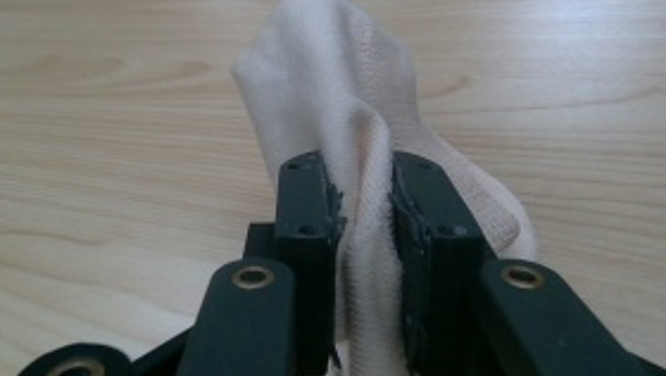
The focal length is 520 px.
> need distance point (153, 301) to point (51, 222)
Give it in m.
Roughly 0.063 m.
> need distance point (167, 27) to point (379, 374)
Give it in m.
Roughly 0.231 m.
> need distance point (486, 91) to point (600, 158)
Give it in m.
Roughly 0.048 m.
> Determine whether point (519, 277) is positioned farther from the camera than point (153, 301). Answer yes or no.
No.
> Which of point (600, 158) and point (51, 222) is at the front, depth-wise?
Point (600, 158).
> Please verify whether the lens is less than 0.2 m from point (379, 374). Answer yes or no.
Yes.
